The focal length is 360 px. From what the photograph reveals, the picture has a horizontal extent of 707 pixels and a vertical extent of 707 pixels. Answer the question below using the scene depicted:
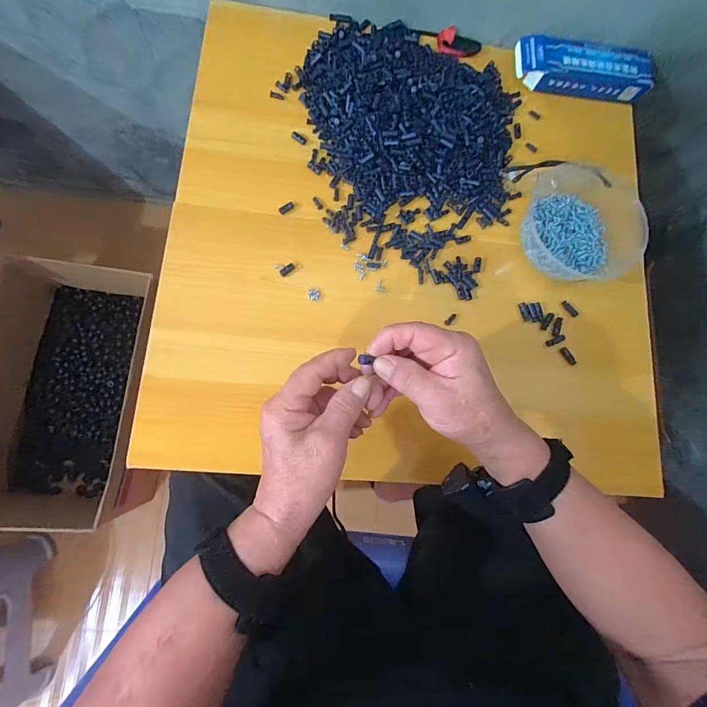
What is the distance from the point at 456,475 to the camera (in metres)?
0.33

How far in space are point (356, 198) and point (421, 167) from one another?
86 millimetres

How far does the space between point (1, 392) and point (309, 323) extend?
29.34 inches

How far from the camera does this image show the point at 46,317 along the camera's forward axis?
2.610ft

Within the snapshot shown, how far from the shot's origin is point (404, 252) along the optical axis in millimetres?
433

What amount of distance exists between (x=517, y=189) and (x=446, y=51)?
0.22 metres

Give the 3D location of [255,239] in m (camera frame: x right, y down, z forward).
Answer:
(-0.114, -0.133, 0.420)

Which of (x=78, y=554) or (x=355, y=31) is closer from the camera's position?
(x=355, y=31)

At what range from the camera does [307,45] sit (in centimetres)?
46.3

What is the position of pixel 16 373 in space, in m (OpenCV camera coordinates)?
(-0.706, 0.041, 0.757)

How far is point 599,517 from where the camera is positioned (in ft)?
0.95

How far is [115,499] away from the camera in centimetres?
66.4

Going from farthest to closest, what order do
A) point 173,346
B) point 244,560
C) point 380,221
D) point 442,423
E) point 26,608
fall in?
point 26,608 → point 380,221 → point 173,346 → point 442,423 → point 244,560

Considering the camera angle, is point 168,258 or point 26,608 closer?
point 168,258

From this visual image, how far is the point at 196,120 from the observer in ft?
1.43

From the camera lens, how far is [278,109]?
44.8 cm

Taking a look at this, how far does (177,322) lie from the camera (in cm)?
39.1

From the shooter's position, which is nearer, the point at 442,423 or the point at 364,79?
the point at 442,423

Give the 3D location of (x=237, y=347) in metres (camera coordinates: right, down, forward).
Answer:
(-0.128, -0.007, 0.398)

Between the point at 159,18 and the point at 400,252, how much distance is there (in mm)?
487

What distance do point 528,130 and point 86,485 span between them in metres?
1.08

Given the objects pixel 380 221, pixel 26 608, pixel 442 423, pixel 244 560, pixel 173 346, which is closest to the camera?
pixel 244 560

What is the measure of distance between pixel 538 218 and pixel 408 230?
16.2 centimetres
